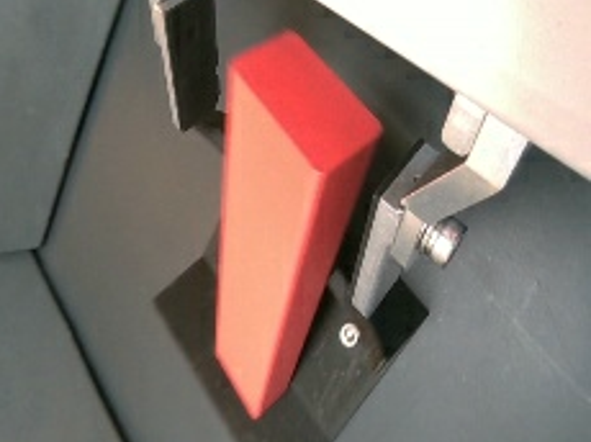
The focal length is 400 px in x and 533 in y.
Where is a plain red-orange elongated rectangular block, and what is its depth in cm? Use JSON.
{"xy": [299, 145], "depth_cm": 10.5}
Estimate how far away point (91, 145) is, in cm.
33.7
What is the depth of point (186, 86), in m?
0.148
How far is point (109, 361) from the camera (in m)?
0.343
